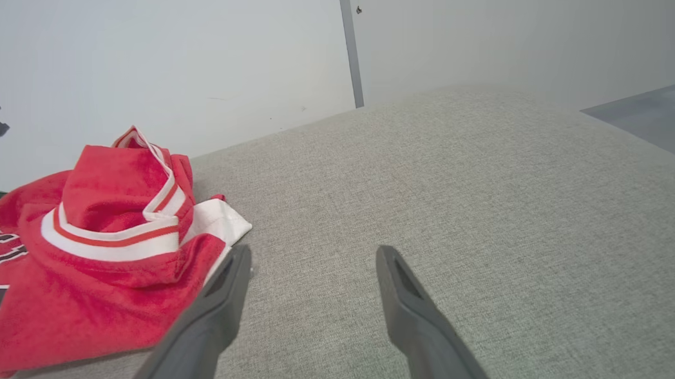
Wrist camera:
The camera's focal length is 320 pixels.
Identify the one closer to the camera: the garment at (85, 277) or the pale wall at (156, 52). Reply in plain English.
Depth-wise, of the garment at (85, 277) and the pale wall at (156, 52), the nearer is the garment.
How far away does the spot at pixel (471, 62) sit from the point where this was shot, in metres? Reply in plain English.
The estimated depth of the spot at pixel (471, 62) from the camera is 0.675 m.
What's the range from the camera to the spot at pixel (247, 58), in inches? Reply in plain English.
Seen from the camera, the spot at pixel (247, 58) lies at a depth of 20.9 in.
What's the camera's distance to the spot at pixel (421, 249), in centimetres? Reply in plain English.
The distance from the camera to the spot at pixel (421, 249) is 20.7 cm.
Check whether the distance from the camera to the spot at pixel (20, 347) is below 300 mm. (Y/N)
Y
